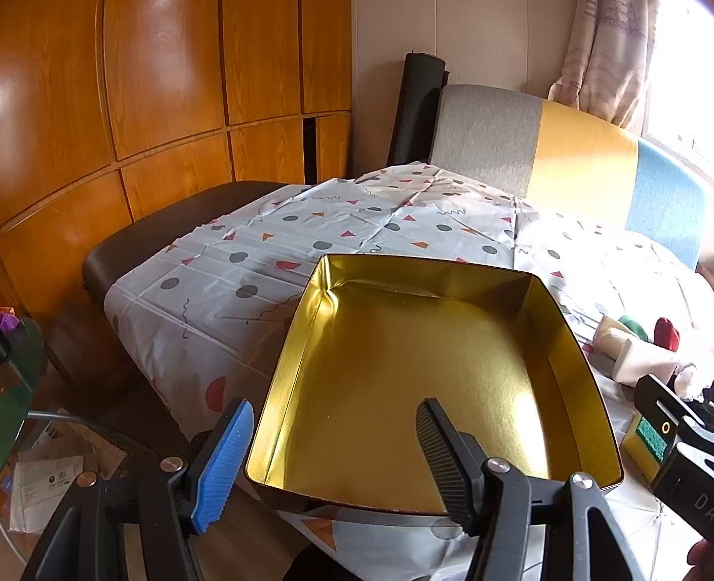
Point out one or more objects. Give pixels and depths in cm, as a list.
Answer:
- gold tin (422, 370): 28.9 cm

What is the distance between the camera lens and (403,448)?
22.2cm

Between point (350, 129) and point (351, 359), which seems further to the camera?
point (350, 129)

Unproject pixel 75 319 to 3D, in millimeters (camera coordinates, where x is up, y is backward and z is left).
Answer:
(-55, -571, 740)

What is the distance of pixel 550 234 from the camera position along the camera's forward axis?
0.59 metres

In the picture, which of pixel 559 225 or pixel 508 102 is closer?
pixel 559 225

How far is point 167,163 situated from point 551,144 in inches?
46.90

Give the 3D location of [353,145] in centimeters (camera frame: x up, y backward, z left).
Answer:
(75.1, -149.4, 0.7)

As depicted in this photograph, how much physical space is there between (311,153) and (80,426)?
4.143 feet

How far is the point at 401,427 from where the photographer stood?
0.784 ft

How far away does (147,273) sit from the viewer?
17.05 inches

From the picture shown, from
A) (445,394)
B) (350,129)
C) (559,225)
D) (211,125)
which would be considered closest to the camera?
(445,394)

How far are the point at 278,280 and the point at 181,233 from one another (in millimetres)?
305

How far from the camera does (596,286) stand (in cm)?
45.2

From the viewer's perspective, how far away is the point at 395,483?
19.8cm

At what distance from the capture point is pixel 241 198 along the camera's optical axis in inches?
28.24

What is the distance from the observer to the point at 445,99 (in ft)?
3.20

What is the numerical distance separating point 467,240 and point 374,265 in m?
0.24
